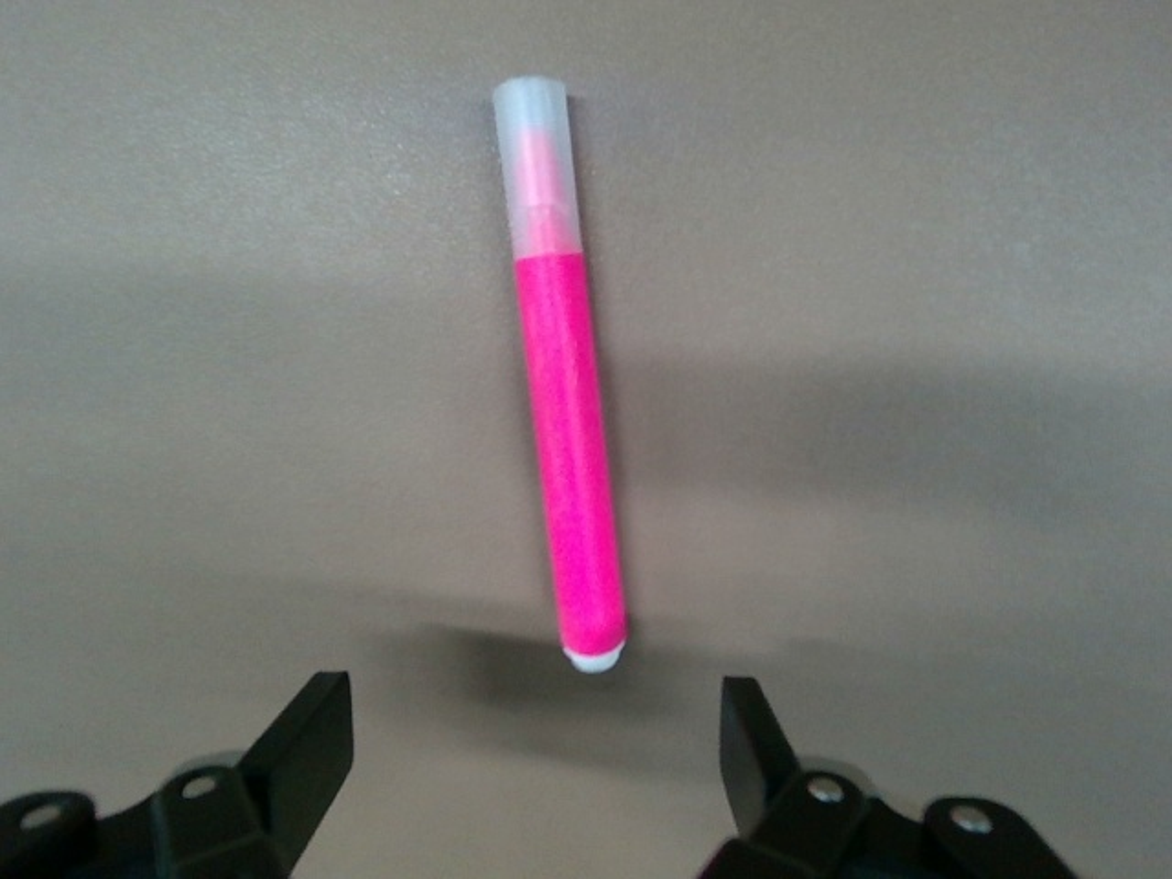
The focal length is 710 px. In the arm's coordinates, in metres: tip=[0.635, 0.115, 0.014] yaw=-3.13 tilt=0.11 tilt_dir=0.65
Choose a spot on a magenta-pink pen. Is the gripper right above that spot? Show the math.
Magenta-pink pen: at (531, 105)
Where the gripper would land: (554, 660)
Error right in the picture ≈ 0.000 m
Error up in the picture ≈ 0.129 m
Picture right, in the arm's axes = (cos(yaw), sin(yaw)) = (cos(-3.13), sin(-3.13)) = (-1.000, -0.012)
Picture up, in the arm's axes = (-sin(yaw), cos(yaw)) = (0.012, -1.000)
Move = error right × picture right + error up × picture up = 0.000 × (-1.000, -0.012) + 0.129 × (0.012, -1.000) = (0.002, -0.129) m
Goal = tip + move = (0.635, 0.115) + (0.002, -0.129) = (0.637, -0.014) m
Distance to move = √(0.002² + (-0.129)²) = 0.129 m
Lined up (within 0.02 m)? 0.129 ≥ 0.02, so no
